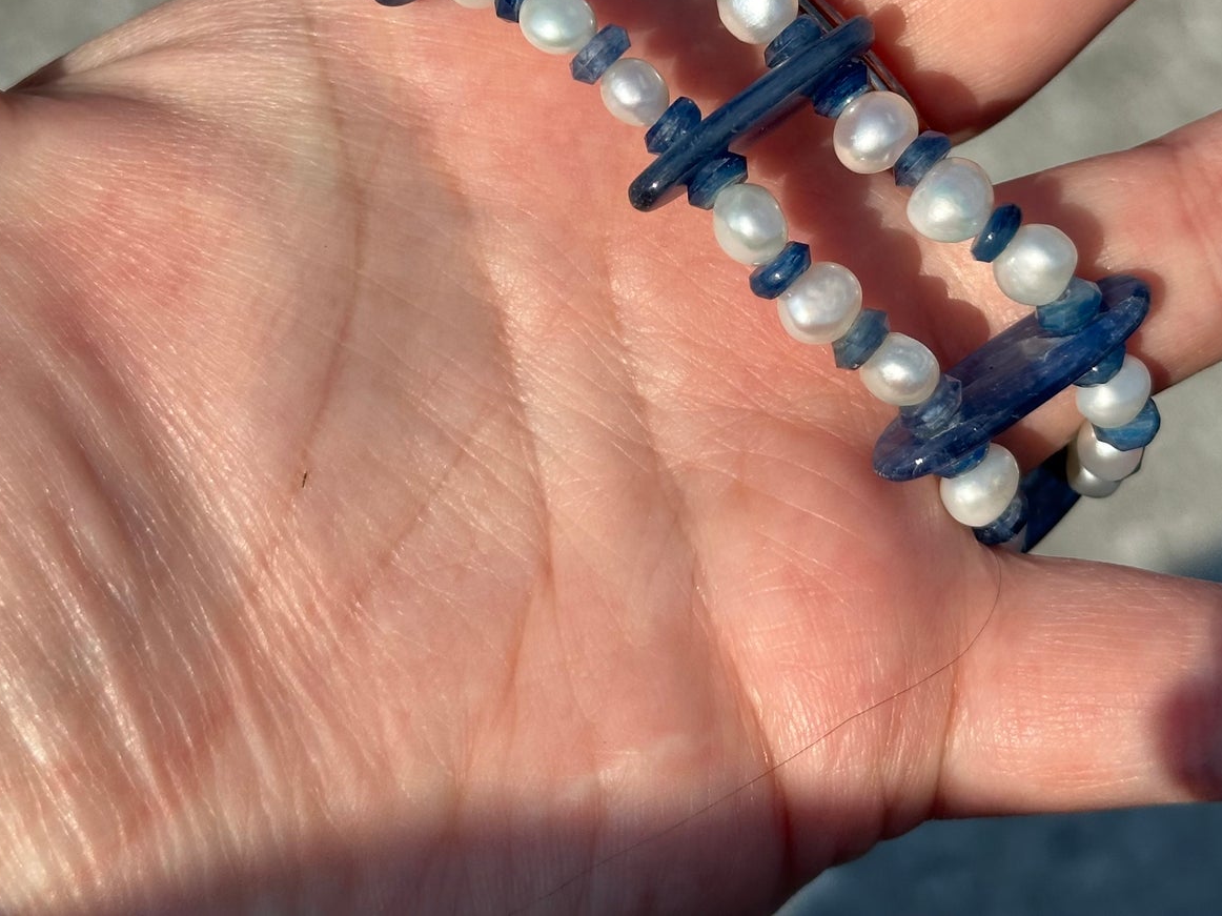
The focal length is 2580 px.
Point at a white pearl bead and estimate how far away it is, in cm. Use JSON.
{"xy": [951, 201], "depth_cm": 19.1}
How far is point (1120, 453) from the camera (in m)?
0.200
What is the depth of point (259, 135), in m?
0.187
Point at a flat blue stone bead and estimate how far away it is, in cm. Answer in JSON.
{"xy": [1012, 382], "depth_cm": 19.1}
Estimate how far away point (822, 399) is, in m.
0.193
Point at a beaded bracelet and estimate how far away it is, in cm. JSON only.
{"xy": [708, 143], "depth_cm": 18.5}
